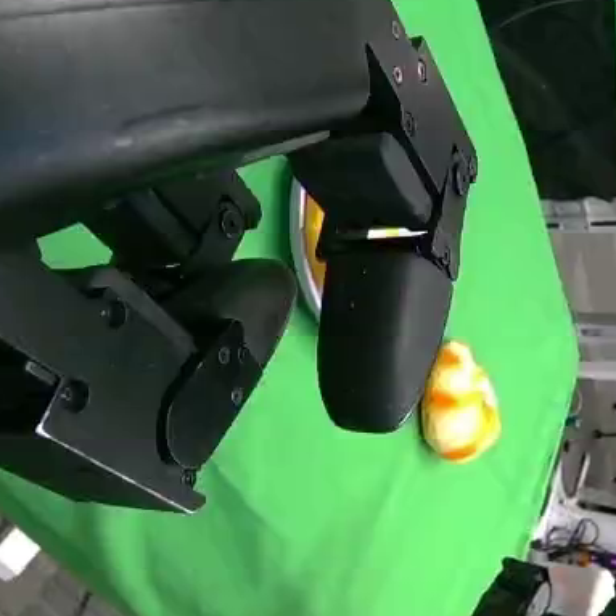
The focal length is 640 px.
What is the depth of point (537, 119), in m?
1.089
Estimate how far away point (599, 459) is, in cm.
259.6
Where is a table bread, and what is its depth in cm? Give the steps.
Location: (459, 401)
Edges: (460, 343), (460, 462)
Apparent size = 462 - 343 = 119 px
Physical size ≈ 10.2 cm
Distance = focal length * physical size / apparent size = 640 * 10.2 / 119 = 54.9 cm
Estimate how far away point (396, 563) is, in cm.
50.4
